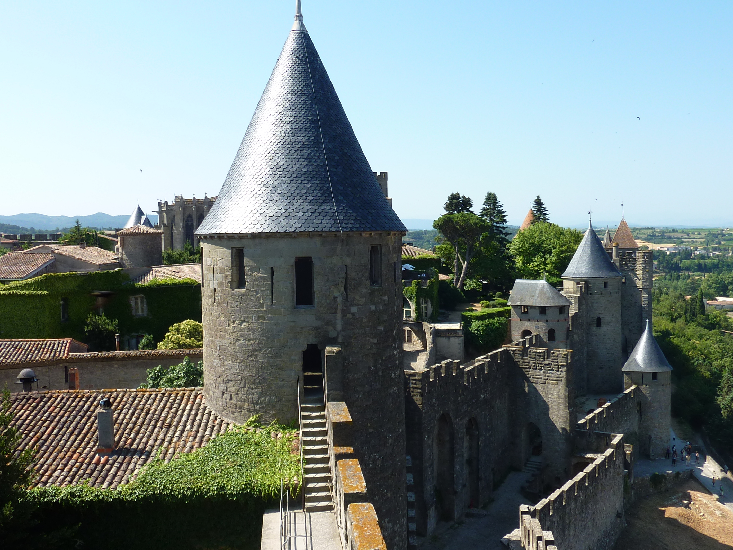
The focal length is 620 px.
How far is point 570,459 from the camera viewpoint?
28578 millimetres

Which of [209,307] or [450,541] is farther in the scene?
[450,541]

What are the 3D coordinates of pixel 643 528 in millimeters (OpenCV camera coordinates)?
(12480, 11384, 28062)

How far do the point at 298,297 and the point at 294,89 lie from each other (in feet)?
16.6

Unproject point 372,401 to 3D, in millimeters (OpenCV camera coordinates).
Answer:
(142, 2951, 14555)

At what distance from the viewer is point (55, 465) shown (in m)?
12.7

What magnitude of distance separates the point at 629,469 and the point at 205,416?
2370 centimetres

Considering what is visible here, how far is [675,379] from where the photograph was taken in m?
48.2

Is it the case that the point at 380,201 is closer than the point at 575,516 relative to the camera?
Yes

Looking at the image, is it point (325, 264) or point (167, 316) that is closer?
point (325, 264)

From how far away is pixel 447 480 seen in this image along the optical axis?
25403 mm

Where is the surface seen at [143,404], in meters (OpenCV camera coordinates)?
(-5.50, 3.20, 15.32)

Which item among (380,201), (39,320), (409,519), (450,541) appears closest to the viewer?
(380,201)

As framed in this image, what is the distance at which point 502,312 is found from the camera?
46.5 metres

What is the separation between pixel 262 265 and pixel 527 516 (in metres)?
12.0

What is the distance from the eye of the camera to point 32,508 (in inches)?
440

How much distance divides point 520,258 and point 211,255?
4929 centimetres

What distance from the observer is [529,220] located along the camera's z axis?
78.8 metres

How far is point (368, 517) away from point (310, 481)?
10.3 feet

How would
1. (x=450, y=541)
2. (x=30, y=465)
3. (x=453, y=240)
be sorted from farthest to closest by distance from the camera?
(x=453, y=240)
(x=450, y=541)
(x=30, y=465)

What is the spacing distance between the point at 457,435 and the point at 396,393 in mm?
10886

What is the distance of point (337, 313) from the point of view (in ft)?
45.8

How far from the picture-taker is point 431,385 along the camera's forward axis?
23.4 metres
